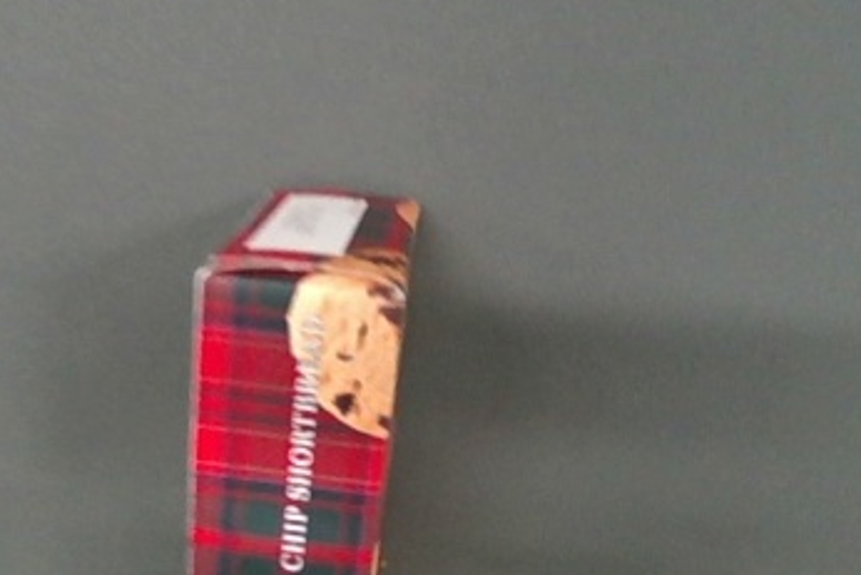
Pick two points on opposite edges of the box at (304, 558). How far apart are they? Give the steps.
Real size ~ 3.8 cm
Opposite edges: (190, 546), (378, 567)
Apparent size = sqrt((378 - 190)**2 + (567 - 546)**2) = 189 px
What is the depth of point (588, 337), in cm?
26.7
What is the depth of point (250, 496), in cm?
18.7
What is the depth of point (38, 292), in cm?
27.0
